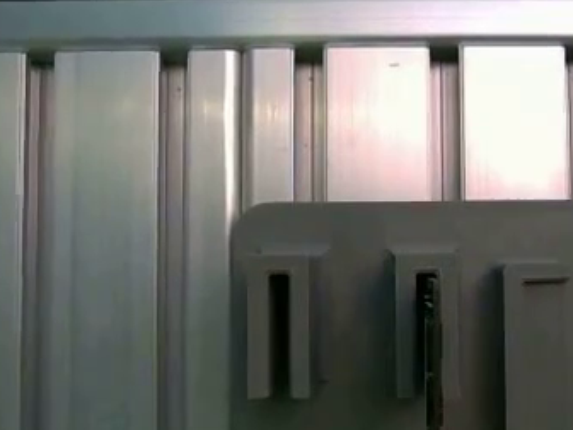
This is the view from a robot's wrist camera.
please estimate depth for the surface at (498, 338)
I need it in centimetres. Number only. 17.8
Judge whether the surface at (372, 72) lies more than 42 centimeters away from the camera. no
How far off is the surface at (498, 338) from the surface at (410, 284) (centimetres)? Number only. 3.0
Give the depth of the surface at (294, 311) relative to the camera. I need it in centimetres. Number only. 16.7
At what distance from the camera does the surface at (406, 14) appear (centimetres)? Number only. 19.6
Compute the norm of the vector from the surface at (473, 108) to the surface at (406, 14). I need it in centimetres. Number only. 3.4
